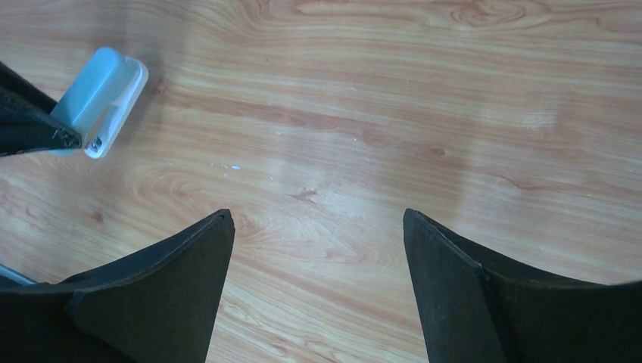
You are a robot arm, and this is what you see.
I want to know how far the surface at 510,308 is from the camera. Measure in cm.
6.5 centimetres
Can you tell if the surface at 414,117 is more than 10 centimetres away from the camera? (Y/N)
Y
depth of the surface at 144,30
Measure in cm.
33.2 centimetres
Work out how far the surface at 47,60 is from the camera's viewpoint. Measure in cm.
38.8 centimetres
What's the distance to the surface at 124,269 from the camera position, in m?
0.082 metres
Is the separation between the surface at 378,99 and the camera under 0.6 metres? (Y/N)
Y
